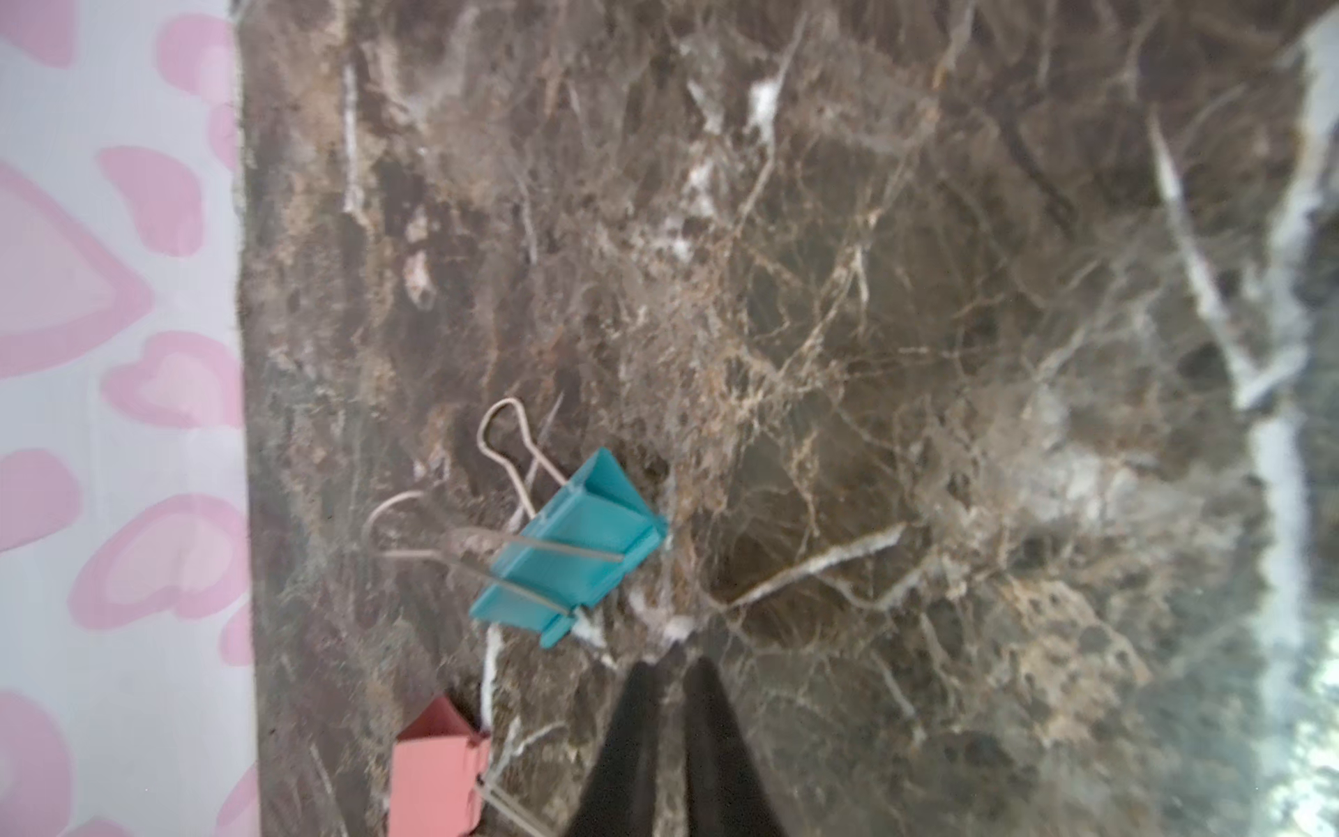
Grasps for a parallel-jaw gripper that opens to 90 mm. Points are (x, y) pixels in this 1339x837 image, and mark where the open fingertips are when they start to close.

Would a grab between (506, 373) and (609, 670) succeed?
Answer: No

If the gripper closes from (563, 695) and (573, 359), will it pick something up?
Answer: No

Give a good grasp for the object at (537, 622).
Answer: [[496, 641], [660, 401]]

